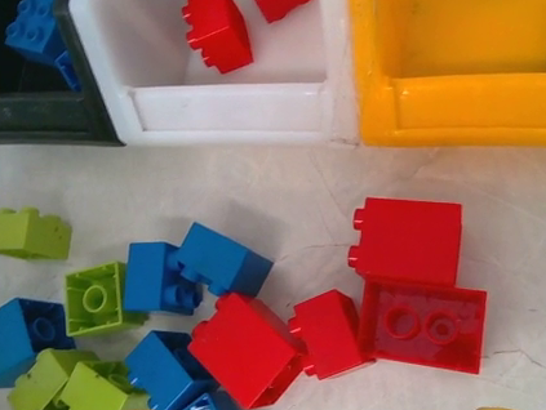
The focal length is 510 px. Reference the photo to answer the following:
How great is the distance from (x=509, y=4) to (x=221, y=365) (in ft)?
0.689

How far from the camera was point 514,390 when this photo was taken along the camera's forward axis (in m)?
0.193

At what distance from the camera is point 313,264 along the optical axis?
0.238 metres

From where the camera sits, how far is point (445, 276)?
18.6 cm

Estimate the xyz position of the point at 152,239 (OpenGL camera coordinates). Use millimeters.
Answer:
(-63, -19, -273)

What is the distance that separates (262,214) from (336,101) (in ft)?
0.238

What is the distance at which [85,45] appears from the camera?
23.5 centimetres

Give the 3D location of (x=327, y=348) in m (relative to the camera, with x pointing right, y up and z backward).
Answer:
(0.021, -0.056, -0.194)

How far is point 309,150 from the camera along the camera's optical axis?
0.840 feet

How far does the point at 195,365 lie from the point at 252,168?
0.102 meters

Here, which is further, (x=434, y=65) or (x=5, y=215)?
(x=5, y=215)

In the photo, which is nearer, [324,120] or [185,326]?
[324,120]

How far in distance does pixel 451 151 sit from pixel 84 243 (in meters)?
0.201

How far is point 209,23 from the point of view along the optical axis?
0.255m

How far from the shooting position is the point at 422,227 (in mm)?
194

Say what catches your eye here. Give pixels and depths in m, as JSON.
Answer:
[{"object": "white bin", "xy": [221, 108], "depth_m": 0.231}, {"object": "orange bin", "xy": [518, 108], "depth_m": 0.187}, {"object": "red legos", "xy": [408, 289], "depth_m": 0.199}]

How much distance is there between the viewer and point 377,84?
197 millimetres

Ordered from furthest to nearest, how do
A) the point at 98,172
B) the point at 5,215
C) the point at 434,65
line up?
1. the point at 98,172
2. the point at 5,215
3. the point at 434,65
